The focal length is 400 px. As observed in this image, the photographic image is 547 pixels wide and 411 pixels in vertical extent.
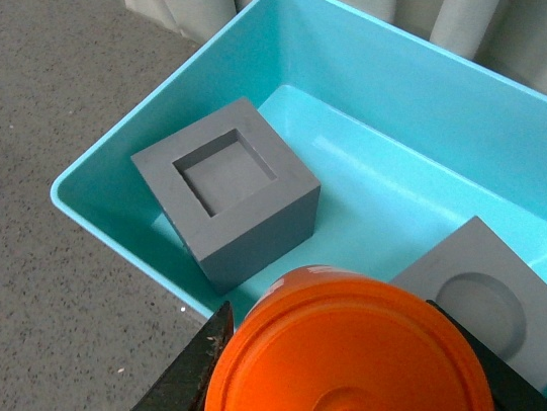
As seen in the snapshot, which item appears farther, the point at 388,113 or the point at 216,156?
the point at 388,113

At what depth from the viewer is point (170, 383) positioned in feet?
0.225

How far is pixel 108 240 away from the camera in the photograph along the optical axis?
0.716 feet

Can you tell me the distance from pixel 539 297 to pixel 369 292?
20.4 centimetres

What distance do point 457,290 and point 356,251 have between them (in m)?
0.098

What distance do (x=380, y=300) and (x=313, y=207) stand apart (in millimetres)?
211

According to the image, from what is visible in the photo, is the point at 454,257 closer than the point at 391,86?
Yes

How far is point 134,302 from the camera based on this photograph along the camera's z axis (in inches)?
12.00

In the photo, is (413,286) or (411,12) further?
(411,12)

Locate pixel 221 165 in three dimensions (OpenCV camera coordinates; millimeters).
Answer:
(-35, -27, 278)

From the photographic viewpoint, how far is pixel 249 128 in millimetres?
276

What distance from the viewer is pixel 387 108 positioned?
1.132ft

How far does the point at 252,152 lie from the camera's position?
273 millimetres

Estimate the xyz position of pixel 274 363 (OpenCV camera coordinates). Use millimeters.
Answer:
(0, 26, 64)

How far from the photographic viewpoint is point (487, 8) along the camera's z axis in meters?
0.252

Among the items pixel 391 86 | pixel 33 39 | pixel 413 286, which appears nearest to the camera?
pixel 413 286

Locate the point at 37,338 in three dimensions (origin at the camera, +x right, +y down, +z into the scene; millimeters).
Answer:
(-173, 98, 294)

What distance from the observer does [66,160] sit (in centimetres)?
36.9

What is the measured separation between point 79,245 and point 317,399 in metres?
0.312

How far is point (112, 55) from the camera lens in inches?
17.07

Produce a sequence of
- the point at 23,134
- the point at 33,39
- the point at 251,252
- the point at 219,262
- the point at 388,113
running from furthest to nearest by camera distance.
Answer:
the point at 33,39 → the point at 23,134 → the point at 388,113 → the point at 251,252 → the point at 219,262

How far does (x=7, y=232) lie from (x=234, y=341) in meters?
0.344

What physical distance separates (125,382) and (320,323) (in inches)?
10.33
